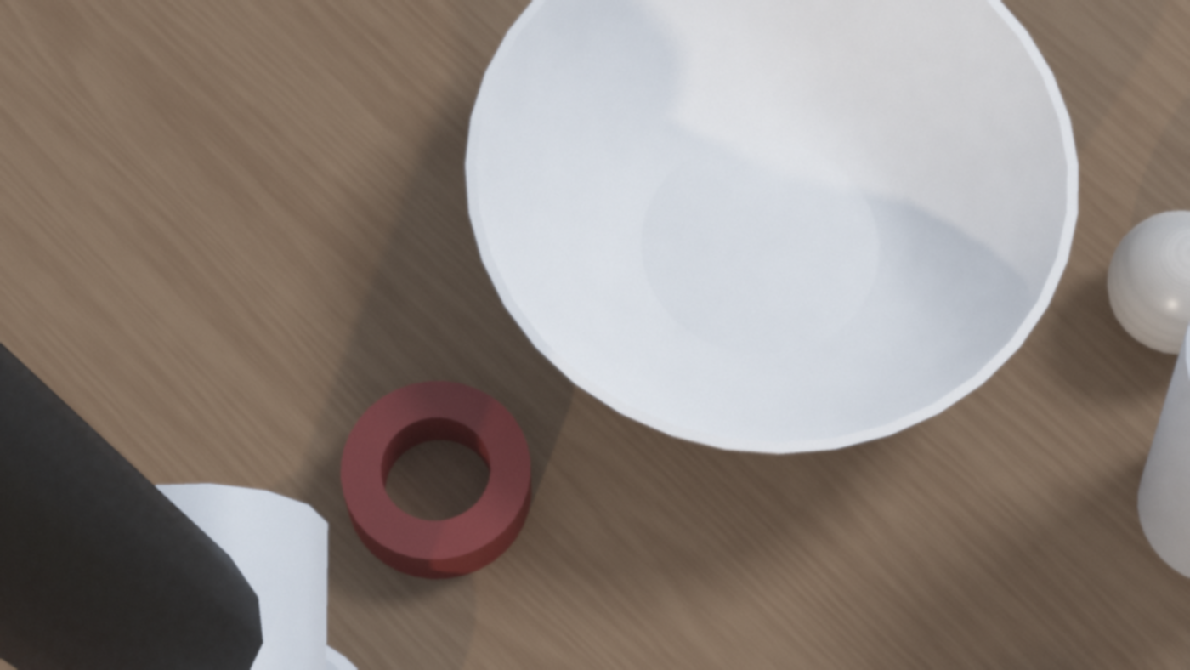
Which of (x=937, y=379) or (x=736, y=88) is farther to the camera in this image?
(x=736, y=88)

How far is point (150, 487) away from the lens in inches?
20.92

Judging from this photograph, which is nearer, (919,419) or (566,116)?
(919,419)

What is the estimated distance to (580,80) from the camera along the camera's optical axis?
0.79m

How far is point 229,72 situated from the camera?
822mm

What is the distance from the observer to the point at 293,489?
767 millimetres

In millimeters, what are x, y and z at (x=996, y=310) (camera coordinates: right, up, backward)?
(117, 7, -753)

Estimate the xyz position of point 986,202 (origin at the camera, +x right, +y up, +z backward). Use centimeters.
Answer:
(11.8, 4.0, -77.9)

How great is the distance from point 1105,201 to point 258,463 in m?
0.27

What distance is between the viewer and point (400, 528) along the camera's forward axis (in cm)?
74.2

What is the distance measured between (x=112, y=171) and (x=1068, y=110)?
302mm

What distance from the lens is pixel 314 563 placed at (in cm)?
60.4

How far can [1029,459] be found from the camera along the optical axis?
772mm

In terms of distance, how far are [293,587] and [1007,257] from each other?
26.8cm

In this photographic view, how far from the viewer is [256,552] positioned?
1.930ft

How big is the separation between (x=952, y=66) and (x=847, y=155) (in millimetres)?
44
